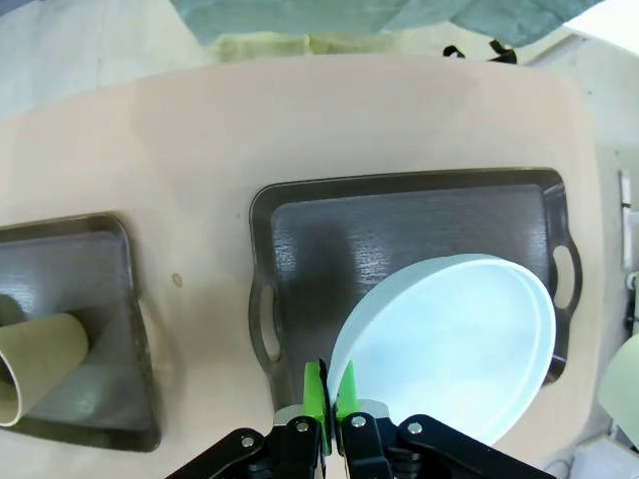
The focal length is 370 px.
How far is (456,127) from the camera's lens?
0.407 meters

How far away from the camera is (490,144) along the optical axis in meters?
0.411

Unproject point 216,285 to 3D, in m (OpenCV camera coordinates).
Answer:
(-0.108, 0.048, 0.373)

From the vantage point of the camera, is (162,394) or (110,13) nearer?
(162,394)

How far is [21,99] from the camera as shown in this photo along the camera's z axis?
39.48 inches

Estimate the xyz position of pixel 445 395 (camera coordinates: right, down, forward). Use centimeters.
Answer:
(6.8, 8.3, 17.6)

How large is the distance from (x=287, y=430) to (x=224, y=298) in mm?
283

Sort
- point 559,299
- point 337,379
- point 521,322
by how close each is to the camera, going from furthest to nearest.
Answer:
1. point 559,299
2. point 521,322
3. point 337,379

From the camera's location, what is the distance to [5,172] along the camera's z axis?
0.322 meters

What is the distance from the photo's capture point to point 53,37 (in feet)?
3.324

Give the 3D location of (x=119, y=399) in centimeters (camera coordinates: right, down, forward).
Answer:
(-23.1, 18.4, 35.2)

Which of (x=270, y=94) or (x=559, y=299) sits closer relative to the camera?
(x=270, y=94)

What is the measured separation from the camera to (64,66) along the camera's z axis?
1027mm

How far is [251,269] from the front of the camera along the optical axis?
37.8 cm

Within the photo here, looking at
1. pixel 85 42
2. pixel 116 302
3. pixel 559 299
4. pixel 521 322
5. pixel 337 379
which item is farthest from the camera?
pixel 85 42

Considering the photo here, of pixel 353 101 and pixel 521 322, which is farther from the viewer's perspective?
pixel 353 101

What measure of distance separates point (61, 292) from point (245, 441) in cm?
35.9

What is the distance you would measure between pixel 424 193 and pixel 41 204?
1.430ft

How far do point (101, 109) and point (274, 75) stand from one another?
200 millimetres

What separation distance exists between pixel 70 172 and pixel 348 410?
1.272 ft

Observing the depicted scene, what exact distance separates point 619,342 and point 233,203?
210.2cm

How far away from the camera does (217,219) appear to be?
1.217 feet

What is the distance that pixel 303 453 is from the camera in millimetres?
96
